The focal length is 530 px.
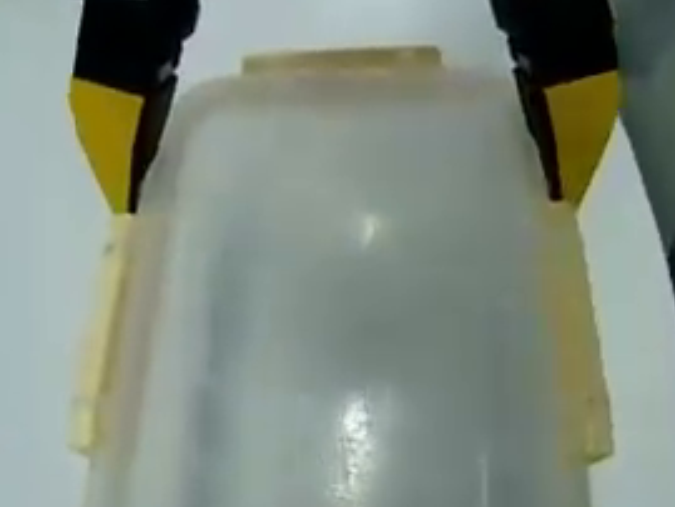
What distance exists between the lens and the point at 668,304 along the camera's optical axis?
0.186 metres

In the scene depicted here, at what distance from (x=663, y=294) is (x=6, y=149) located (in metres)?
0.349

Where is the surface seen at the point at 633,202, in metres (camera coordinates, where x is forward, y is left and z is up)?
(0.212, -0.132, 0.026)

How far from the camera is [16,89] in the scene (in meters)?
0.302

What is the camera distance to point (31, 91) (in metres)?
0.296

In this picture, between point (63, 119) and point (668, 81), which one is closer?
point (668, 81)

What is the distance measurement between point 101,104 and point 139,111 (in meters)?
0.010

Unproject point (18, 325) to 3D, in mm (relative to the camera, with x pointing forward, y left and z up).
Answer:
(208, 144, -29)

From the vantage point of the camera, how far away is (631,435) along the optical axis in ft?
0.532

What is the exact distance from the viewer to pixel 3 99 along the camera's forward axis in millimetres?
298

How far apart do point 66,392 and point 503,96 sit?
7.71 inches

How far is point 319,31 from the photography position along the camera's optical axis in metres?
0.286

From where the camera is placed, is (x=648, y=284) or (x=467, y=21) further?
(x=467, y=21)

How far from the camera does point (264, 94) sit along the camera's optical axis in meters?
0.166

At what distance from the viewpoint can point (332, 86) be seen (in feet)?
0.539

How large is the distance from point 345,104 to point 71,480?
16.8 centimetres

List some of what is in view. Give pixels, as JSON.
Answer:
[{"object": "clear plastic food container", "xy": [345, 437]}]

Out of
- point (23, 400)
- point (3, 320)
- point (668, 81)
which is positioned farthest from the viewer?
point (668, 81)
